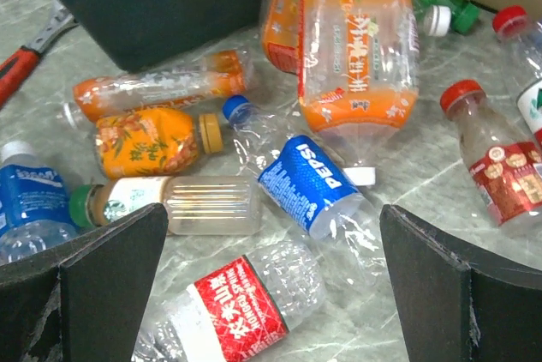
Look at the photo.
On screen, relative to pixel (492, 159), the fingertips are lower.
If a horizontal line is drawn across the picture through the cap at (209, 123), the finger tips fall below it.
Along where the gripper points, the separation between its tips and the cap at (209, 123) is 183 millimetres.
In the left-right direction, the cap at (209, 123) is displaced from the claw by 71 millimetres left.
